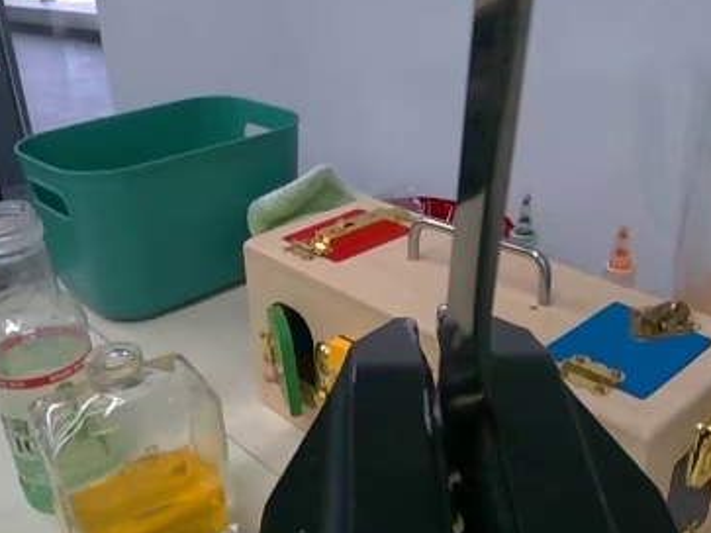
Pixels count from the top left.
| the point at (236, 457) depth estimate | 21 in |
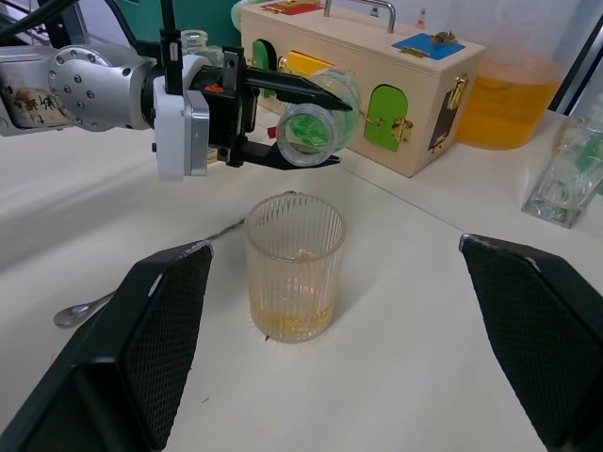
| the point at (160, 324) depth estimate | 3 in |
